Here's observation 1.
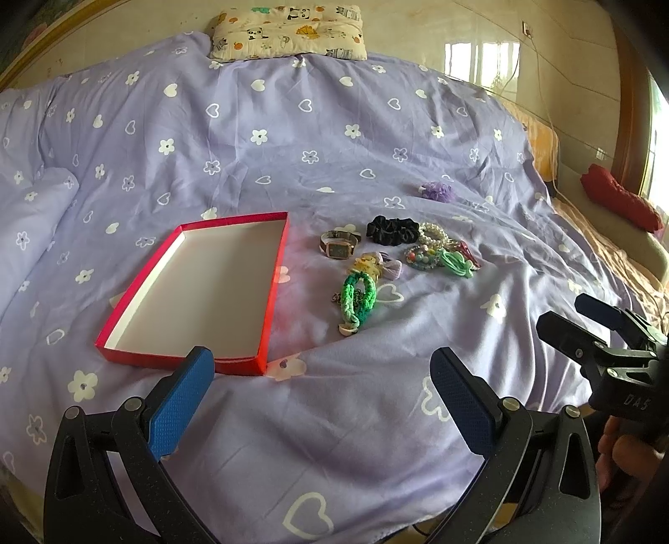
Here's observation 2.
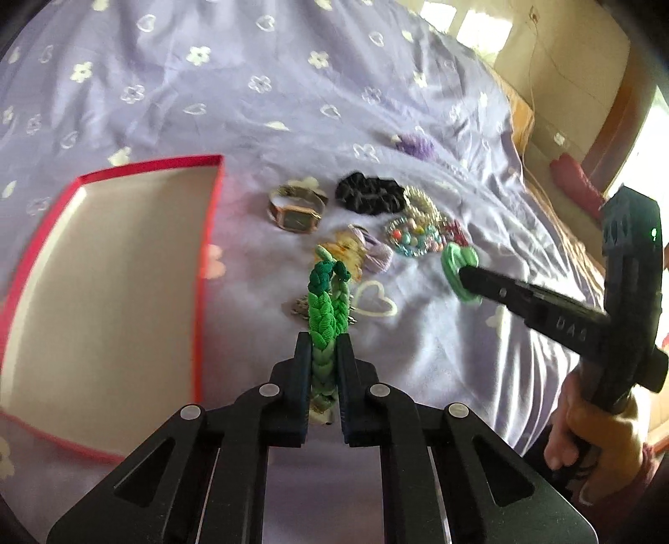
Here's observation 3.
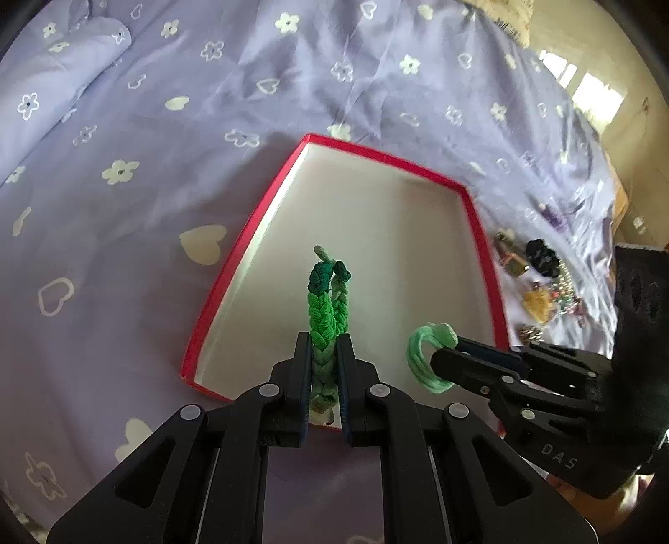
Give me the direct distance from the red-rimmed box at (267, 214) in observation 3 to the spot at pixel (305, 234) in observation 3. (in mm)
The real-world distance between the red-rimmed box at (267, 214) in observation 3 and the spot at pixel (305, 234) in observation 3 is approximately 36 mm.
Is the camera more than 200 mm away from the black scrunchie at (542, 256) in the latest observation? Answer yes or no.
yes
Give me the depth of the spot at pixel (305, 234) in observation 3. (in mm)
The spot at pixel (305, 234) in observation 3 has a depth from the camera of 215 mm.
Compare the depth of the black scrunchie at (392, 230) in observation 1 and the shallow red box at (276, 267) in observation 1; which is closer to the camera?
When the black scrunchie at (392, 230) in observation 1 and the shallow red box at (276, 267) in observation 1 are compared by distance to the camera, the closer is the shallow red box.
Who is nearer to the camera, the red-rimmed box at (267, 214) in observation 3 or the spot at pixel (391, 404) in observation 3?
Comparing how far the red-rimmed box at (267, 214) in observation 3 and the spot at pixel (391, 404) in observation 3 are from the camera, the nearer is the spot at pixel (391, 404) in observation 3.
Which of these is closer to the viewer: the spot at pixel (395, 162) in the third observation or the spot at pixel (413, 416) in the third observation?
For the spot at pixel (395, 162) in the third observation versus the spot at pixel (413, 416) in the third observation, closer to the camera is the spot at pixel (413, 416) in the third observation.
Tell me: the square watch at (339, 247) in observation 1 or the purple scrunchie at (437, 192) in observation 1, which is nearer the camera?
Of the two, the square watch at (339, 247) in observation 1 and the purple scrunchie at (437, 192) in observation 1, the one nearest the camera is the square watch.
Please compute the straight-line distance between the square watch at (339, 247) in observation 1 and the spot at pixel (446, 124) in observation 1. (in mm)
From the square watch at (339, 247) in observation 1 to the spot at pixel (446, 124) in observation 1 it is 575 mm.
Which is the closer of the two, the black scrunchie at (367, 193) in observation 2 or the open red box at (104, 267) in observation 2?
Of the black scrunchie at (367, 193) in observation 2 and the open red box at (104, 267) in observation 2, the one in front from the camera's view is the open red box.
